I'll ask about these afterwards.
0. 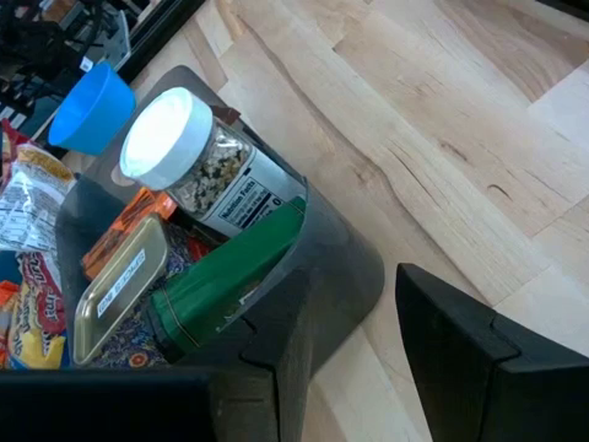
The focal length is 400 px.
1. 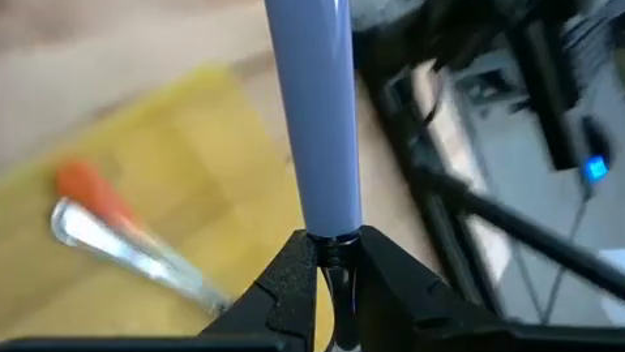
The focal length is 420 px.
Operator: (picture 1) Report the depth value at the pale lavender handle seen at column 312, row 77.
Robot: 7.7 cm
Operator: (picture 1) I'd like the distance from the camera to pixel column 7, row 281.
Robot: 20.5 cm
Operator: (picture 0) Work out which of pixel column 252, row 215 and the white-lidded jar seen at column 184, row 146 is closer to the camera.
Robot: the white-lidded jar seen at column 184, row 146
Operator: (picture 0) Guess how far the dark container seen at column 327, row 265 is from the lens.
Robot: 15.9 cm
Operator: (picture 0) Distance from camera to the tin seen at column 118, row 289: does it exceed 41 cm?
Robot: no
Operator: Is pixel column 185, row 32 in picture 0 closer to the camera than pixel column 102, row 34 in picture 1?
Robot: no
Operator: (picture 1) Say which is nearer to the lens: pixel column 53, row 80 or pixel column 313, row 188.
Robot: pixel column 313, row 188
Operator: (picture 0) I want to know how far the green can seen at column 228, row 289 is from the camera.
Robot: 15.5 cm
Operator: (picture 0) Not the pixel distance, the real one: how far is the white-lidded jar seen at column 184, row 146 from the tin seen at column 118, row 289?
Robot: 7.6 cm
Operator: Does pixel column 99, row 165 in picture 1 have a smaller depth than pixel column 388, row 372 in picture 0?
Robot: no
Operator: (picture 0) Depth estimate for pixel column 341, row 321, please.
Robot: 18.7 cm
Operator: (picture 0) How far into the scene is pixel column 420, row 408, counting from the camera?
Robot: 16.5 cm
